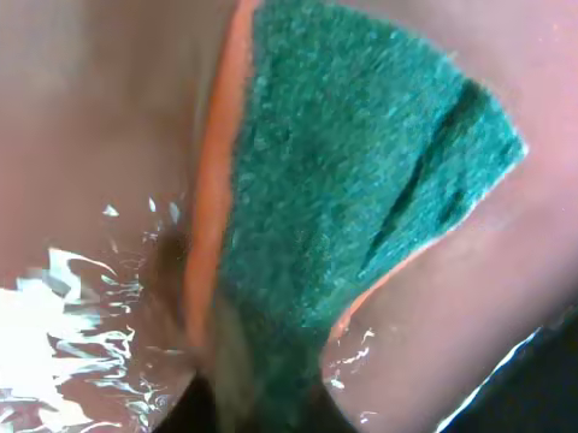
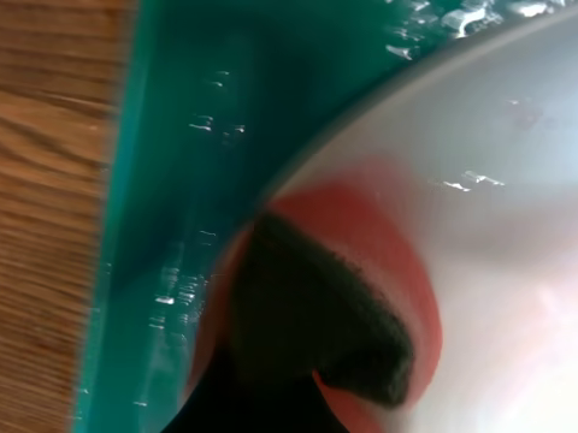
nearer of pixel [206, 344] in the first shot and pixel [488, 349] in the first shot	pixel [206, 344] in the first shot
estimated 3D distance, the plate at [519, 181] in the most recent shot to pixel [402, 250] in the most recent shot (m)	0.03
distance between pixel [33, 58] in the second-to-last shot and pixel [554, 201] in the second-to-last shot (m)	0.11
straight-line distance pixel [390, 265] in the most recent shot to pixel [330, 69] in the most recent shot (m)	0.05
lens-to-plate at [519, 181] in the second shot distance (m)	0.08
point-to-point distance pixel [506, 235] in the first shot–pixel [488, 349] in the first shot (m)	0.03
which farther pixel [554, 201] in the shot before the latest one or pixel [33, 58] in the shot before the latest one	pixel [554, 201] in the shot before the latest one
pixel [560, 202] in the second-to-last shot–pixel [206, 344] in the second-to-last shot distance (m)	0.09
